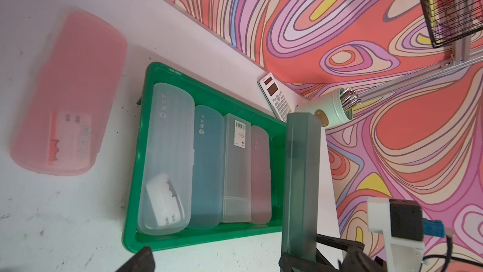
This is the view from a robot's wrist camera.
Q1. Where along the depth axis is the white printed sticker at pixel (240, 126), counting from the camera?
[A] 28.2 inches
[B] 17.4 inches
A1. B

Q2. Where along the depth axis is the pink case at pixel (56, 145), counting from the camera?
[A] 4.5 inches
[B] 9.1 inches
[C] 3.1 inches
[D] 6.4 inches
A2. B

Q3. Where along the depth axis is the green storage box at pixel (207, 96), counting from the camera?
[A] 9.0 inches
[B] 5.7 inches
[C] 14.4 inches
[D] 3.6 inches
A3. C

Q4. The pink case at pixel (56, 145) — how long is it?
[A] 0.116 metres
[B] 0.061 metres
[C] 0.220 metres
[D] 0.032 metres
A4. C

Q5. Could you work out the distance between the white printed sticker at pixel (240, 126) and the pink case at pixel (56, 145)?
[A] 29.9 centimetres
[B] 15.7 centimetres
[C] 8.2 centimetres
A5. A

